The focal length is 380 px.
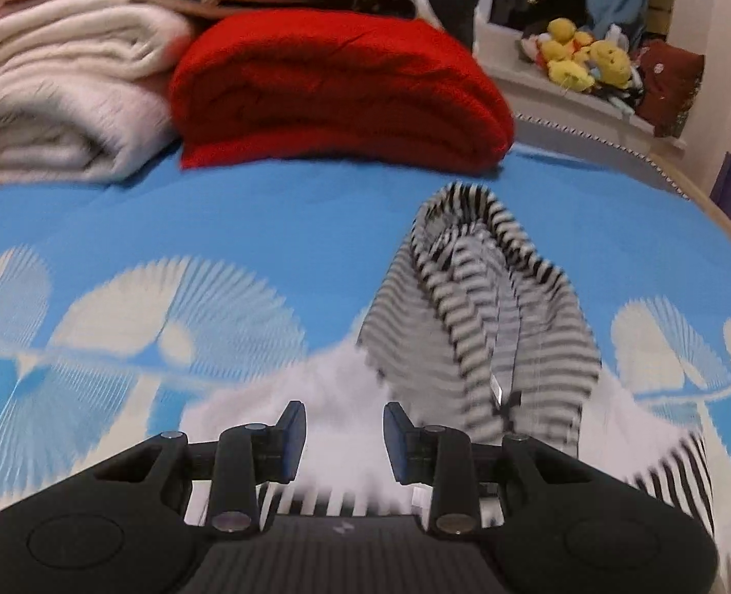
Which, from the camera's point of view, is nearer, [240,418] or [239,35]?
[240,418]

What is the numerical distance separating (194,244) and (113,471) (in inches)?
16.07

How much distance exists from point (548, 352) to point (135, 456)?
1.147 ft

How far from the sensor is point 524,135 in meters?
0.880

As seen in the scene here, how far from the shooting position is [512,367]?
337 millimetres

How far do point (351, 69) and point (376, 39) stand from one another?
61 mm

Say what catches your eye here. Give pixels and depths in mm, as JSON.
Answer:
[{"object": "folded cream blanket", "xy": [59, 87], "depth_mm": 409}, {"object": "folded red blanket", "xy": [336, 87], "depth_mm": 509}, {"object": "hood", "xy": [486, 293], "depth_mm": 368}]

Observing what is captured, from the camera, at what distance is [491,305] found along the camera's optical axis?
0.363 meters

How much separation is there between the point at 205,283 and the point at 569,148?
3.196ft

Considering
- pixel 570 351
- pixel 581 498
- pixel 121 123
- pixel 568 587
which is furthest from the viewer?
pixel 121 123

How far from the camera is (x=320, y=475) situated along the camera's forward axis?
0.253m

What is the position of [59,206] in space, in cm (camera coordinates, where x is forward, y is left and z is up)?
(47.5, 50.6, 16.2)

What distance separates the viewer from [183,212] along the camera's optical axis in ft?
1.581

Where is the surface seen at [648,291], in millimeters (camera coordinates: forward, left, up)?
(472, -436, 16)

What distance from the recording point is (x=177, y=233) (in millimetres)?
448

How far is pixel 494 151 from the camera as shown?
0.609m

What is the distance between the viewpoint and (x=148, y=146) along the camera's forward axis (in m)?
0.532

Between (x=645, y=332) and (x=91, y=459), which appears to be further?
(x=645, y=332)
